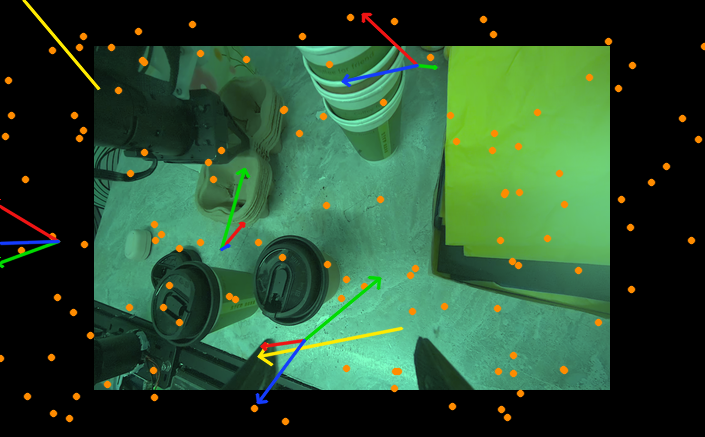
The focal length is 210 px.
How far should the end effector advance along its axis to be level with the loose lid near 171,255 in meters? 0.263 m
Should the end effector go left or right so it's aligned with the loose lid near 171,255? Left
